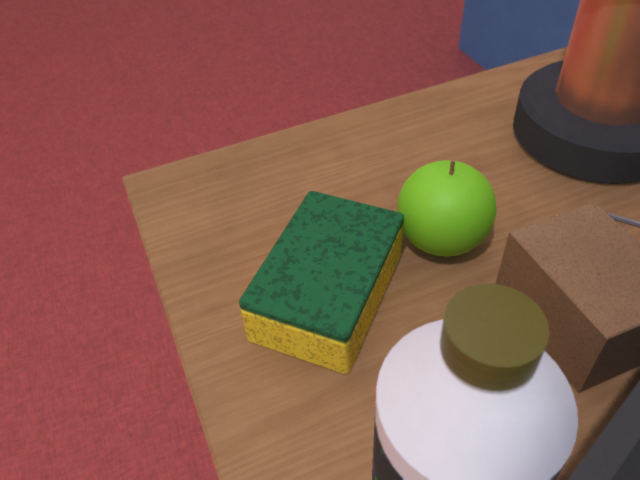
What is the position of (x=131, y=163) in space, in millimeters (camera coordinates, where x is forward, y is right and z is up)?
(1687, -534, 217)

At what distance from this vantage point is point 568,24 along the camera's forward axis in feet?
5.076

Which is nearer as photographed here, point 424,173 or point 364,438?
point 364,438

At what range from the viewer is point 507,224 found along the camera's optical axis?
0.402 meters

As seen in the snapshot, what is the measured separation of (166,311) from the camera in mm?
365

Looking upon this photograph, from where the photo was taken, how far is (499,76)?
0.530m

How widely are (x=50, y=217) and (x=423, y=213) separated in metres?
1.416

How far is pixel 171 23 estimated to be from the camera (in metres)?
2.274

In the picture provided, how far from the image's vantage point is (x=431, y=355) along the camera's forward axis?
19.2cm

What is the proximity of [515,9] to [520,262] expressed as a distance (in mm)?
1611

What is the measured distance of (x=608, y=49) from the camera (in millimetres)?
384

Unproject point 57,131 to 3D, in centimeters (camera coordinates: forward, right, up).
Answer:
(181.1, -79.8, 33.0)

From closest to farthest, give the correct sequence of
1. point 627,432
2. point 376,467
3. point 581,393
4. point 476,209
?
point 627,432 < point 376,467 < point 581,393 < point 476,209

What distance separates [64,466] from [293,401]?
0.943 m

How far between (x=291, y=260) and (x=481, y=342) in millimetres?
180

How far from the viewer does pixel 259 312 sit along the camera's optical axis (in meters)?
0.317

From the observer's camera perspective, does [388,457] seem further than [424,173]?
No
